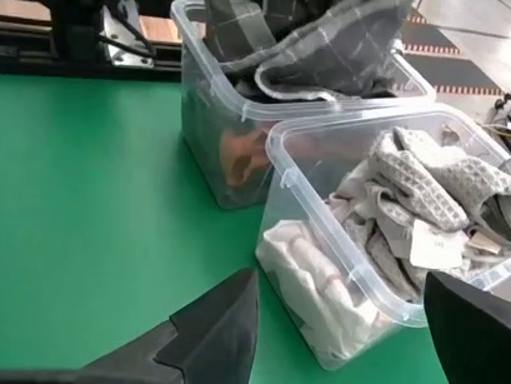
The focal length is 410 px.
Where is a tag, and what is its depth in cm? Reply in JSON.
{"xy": [436, 247], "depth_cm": 24.2}
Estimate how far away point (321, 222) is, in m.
0.212
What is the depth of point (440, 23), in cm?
366.5
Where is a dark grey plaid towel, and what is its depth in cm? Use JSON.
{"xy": [297, 39], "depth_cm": 28.6}
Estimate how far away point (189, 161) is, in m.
0.419
